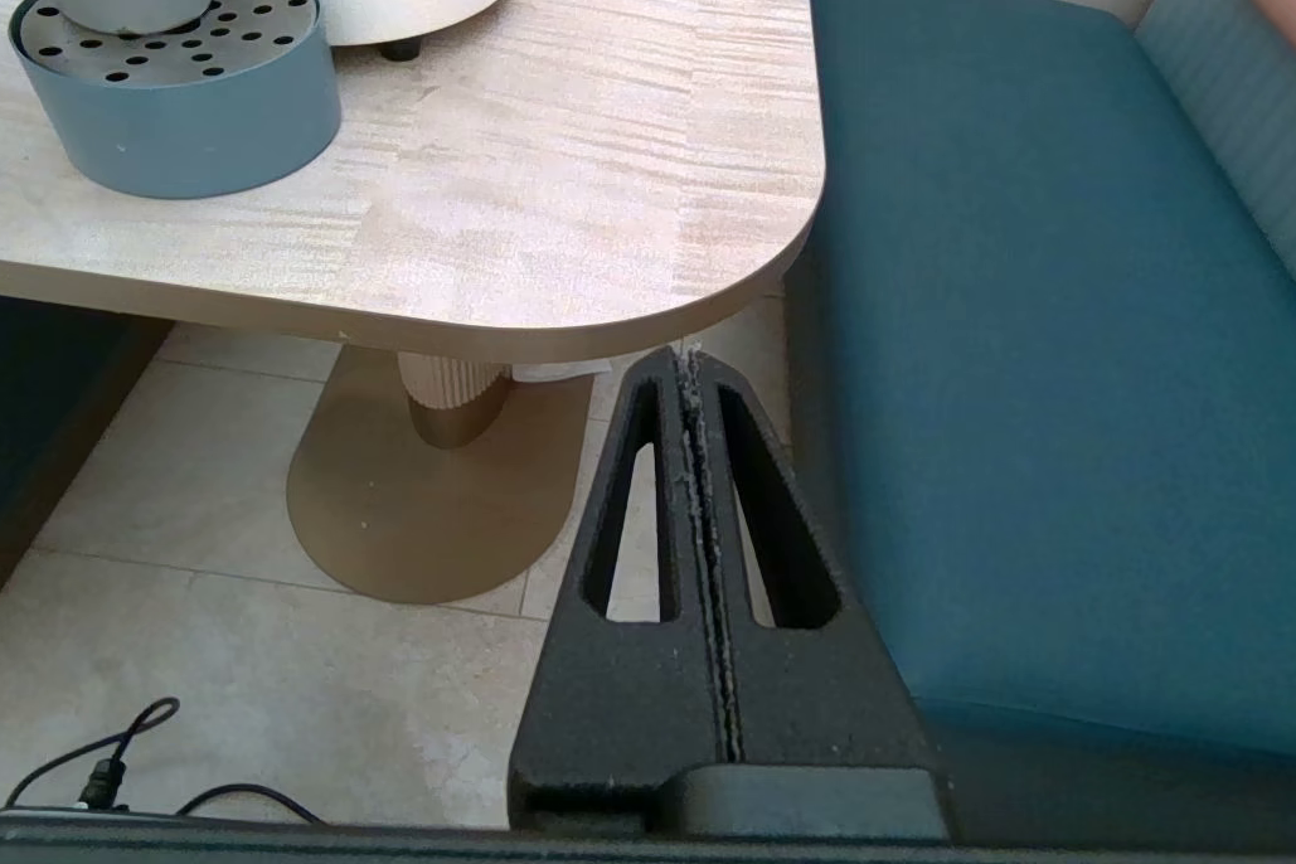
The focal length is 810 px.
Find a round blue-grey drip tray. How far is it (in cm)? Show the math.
Location: (192, 110)
Opposite edges: (44, 107), (330, 54)
Apparent size = √((330 − 44)² + (107 − 54)²) = 291 px
Physical size ≈ 11.4 cm
Depth = focal length × physical size ÷ apparent size = 810 × 11.4 ÷ 291 = 31.7 cm
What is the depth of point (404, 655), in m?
0.942
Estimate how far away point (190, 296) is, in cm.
32.0
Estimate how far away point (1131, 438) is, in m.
0.699
